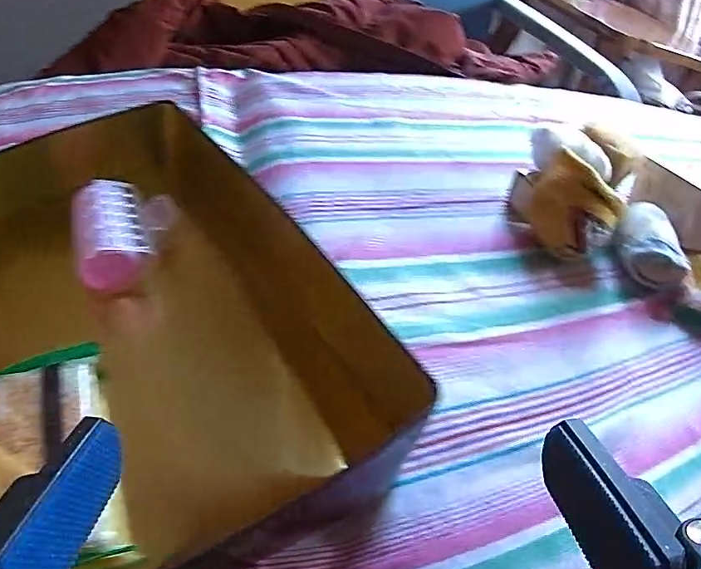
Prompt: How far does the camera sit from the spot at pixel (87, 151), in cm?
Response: 30.8 cm

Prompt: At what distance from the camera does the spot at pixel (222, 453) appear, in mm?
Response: 218 mm

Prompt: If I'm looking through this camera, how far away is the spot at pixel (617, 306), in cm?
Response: 32.6 cm

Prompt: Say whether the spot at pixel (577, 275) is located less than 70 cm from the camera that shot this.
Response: yes

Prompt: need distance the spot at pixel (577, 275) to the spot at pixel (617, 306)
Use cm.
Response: 3.7 cm

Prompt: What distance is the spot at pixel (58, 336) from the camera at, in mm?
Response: 244 mm

